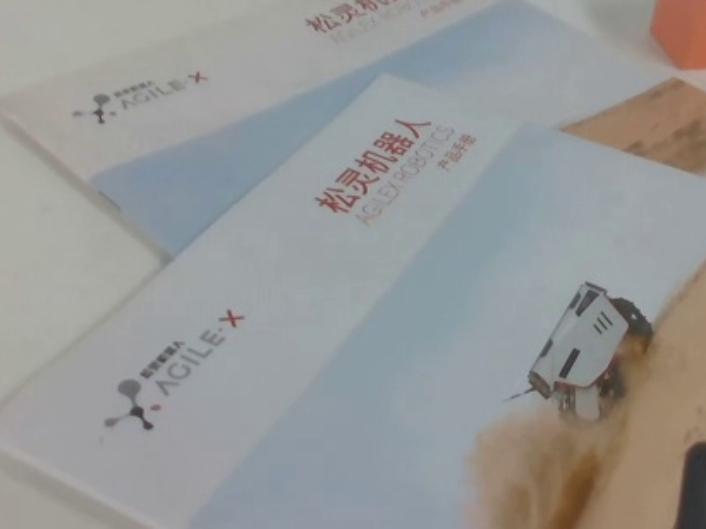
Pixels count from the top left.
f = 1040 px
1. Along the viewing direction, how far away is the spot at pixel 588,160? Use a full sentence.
Looking through the camera, the spot at pixel 588,160 is about 365 millimeters away.
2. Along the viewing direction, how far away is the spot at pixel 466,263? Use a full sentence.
Looking through the camera, the spot at pixel 466,263 is about 323 millimeters away.
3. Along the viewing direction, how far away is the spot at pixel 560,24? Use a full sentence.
Looking through the camera, the spot at pixel 560,24 is about 449 millimeters away.
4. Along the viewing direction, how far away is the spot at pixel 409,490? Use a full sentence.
Looking through the camera, the spot at pixel 409,490 is about 258 millimeters away.
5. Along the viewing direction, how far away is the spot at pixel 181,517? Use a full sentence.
Looking through the camera, the spot at pixel 181,517 is about 255 millimeters away.
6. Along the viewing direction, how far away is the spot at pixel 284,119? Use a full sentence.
Looking through the camera, the spot at pixel 284,119 is about 390 millimeters away.
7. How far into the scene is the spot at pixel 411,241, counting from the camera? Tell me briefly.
The spot at pixel 411,241 sits 332 millimeters from the camera.
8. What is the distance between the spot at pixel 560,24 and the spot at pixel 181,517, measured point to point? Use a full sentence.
Measured point to point, the spot at pixel 560,24 and the spot at pixel 181,517 are 286 millimeters apart.
